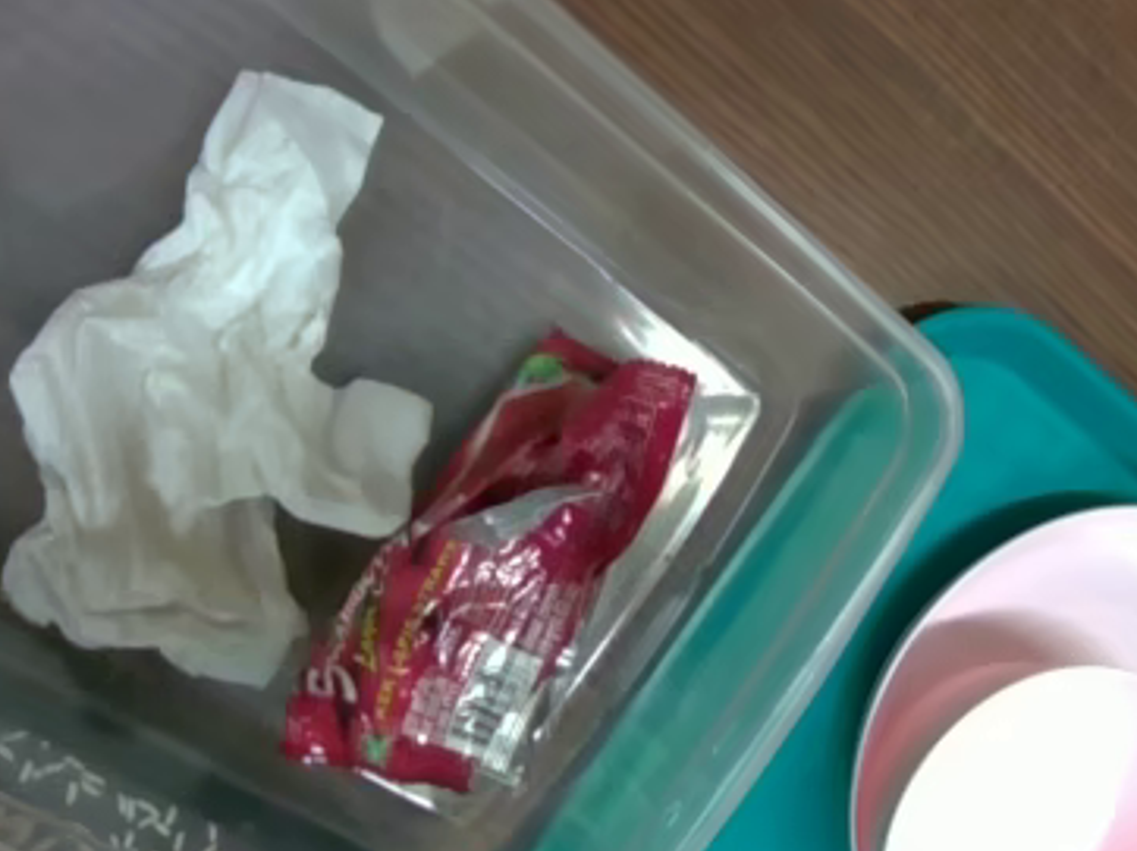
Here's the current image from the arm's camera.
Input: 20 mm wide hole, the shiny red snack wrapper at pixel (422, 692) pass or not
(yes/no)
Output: No.
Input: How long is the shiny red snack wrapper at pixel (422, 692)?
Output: 126 mm.
